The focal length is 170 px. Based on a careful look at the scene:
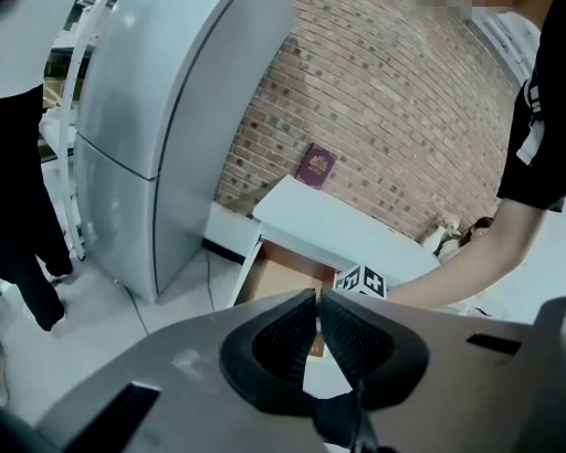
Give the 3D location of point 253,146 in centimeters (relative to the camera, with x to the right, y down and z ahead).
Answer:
(-17.7, -44.7, 88.7)

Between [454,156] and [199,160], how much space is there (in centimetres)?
147.6

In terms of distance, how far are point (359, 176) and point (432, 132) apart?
562 millimetres

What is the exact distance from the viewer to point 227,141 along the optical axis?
776 millimetres

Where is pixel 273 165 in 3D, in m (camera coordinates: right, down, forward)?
(-0.060, -0.349, 0.922)

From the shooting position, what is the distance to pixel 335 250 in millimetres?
452

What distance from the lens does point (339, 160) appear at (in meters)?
0.85

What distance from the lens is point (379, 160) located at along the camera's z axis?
2.658ft

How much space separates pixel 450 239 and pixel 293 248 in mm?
1180

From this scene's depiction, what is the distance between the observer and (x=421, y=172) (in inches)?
31.01

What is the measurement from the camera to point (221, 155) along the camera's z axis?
31.64 inches

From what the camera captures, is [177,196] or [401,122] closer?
[177,196]

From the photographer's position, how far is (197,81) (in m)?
0.35

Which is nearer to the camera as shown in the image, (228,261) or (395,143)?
(395,143)

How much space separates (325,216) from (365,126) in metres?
0.58

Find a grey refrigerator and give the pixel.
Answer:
(167, 114)

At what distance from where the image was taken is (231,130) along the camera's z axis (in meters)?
0.75

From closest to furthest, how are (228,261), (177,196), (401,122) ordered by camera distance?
(177,196) → (401,122) → (228,261)
